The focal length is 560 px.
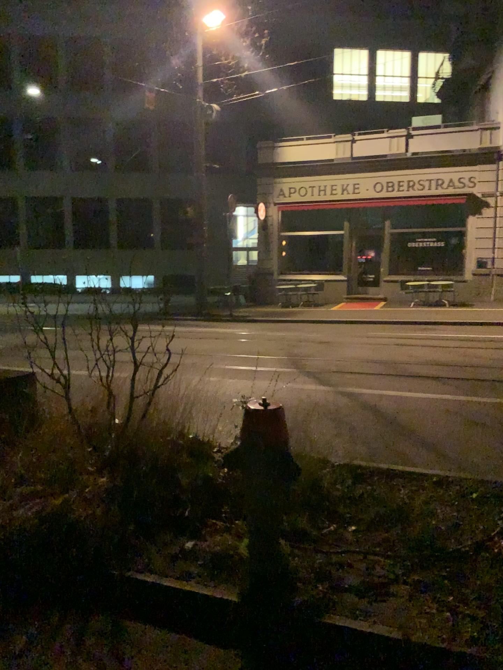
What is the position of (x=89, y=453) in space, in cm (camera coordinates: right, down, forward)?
(-99, 77, 344)

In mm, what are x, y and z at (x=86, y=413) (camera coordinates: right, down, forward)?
(-1114, 584, 3797)

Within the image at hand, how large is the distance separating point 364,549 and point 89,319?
213cm

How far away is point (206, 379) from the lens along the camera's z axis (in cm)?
368

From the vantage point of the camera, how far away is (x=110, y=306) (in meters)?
3.48

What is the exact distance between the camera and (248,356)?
362cm

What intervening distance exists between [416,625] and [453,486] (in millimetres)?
1144

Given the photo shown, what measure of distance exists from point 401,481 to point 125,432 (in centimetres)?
170

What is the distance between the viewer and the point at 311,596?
232cm

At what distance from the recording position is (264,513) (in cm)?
244

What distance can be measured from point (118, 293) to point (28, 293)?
20.0 inches

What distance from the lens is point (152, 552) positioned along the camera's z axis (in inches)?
106

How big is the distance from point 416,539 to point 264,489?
0.86m

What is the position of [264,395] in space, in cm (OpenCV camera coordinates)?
(9, 43, 354)

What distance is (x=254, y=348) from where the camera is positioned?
141 inches

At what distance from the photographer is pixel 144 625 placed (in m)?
2.33

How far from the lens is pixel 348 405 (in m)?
3.52
